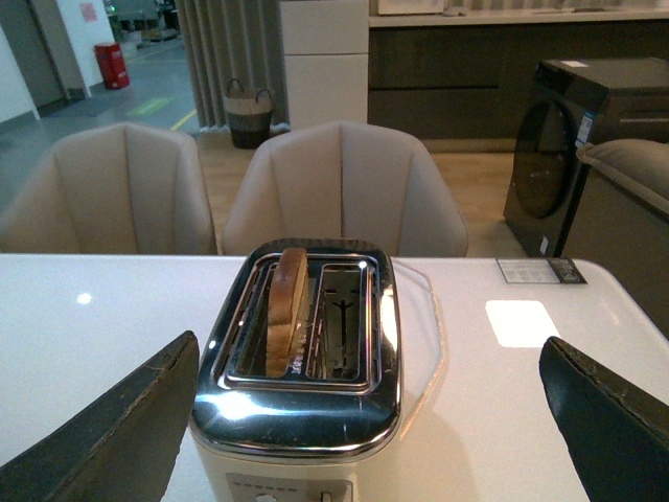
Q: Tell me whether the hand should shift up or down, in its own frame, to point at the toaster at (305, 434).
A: down
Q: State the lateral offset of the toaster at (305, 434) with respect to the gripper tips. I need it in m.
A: left: 0.027 meters
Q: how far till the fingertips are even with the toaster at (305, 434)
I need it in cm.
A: 9.5 centimeters
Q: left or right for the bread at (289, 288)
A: left
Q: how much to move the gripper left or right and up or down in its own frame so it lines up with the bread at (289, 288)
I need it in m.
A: left: 0.045 meters, down: 0.120 meters
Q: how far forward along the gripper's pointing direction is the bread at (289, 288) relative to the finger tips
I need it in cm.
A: 20.1 centimeters
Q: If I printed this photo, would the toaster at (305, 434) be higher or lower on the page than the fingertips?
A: lower
